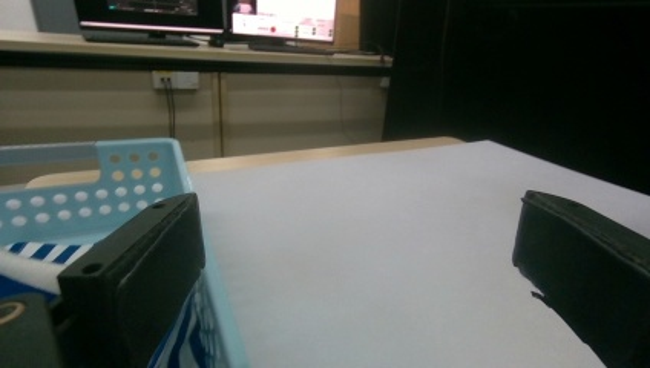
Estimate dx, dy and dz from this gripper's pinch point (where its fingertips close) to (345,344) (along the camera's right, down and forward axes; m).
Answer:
(0.004, 0.100, 0.108)

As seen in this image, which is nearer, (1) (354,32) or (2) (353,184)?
(2) (353,184)

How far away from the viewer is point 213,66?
41.29 inches

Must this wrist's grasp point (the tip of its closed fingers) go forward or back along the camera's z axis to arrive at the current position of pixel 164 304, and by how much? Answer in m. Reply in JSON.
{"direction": "back", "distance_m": 0.041}

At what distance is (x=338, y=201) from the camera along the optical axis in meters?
0.406

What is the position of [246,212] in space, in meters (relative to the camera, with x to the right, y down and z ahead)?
(-0.087, 0.032, 0.365)

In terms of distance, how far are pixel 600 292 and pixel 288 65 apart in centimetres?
122.4

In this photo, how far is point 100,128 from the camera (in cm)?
124.8

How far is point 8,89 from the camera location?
1082 millimetres

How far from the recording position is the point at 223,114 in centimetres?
148.1

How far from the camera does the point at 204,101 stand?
141.6cm

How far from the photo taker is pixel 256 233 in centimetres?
32.9

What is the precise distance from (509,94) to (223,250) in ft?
4.271

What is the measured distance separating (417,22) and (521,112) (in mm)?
559

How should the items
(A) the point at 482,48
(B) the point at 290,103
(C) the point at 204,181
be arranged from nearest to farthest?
1. (C) the point at 204,181
2. (A) the point at 482,48
3. (B) the point at 290,103

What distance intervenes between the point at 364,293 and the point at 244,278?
0.320 feet

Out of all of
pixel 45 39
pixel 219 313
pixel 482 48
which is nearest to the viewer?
pixel 219 313

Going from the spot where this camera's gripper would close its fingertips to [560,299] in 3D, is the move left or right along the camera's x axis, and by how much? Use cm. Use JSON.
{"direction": "right", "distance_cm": 4.5}

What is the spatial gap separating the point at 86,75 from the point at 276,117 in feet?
2.485

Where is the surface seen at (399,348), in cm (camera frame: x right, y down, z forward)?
(4.9, 11.1, 22.2)

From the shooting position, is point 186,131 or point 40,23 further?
point 40,23

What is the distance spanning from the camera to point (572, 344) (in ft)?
0.774

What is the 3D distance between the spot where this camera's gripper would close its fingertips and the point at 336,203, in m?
0.290

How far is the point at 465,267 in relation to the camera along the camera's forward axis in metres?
0.308

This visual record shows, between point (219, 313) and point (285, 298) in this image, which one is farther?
point (285, 298)

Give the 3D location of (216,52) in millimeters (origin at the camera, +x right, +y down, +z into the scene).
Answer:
(-460, -552, 1400)

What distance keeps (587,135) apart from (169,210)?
3.954ft
